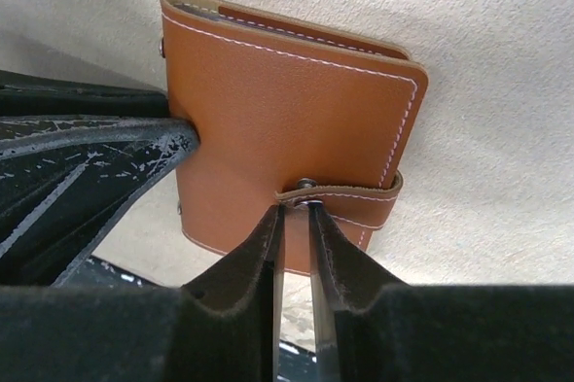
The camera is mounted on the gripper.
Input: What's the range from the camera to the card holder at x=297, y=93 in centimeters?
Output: 12.1 centimeters.
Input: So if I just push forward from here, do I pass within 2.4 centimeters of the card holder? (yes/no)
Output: No.
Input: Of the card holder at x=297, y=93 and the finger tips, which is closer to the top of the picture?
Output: The card holder at x=297, y=93.
